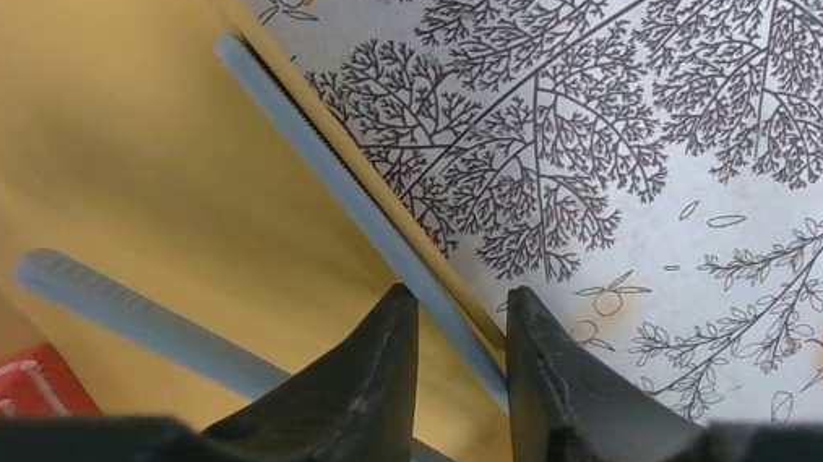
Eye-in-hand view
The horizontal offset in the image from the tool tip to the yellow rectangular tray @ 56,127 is 8 cm to the left.
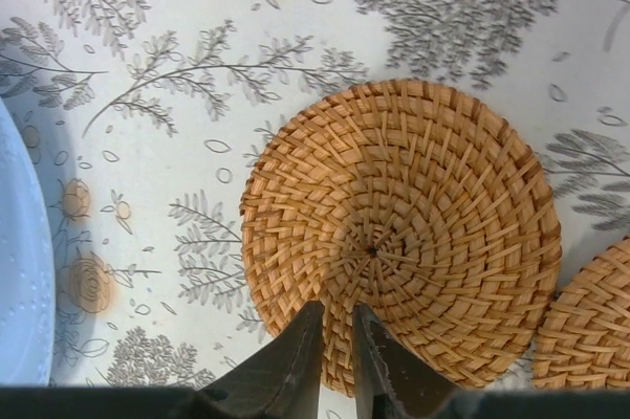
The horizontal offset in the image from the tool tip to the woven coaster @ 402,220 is 2 cm to the right.
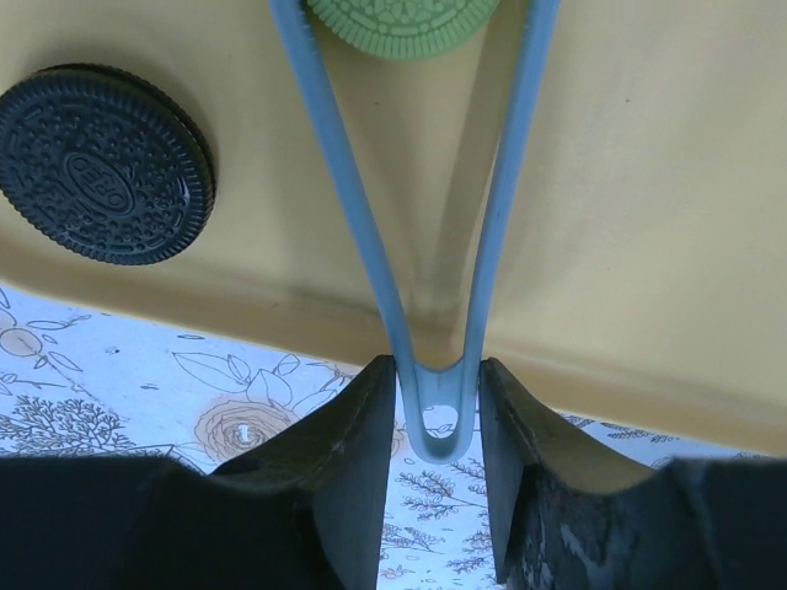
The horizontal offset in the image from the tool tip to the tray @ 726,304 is 9 cm to the right.
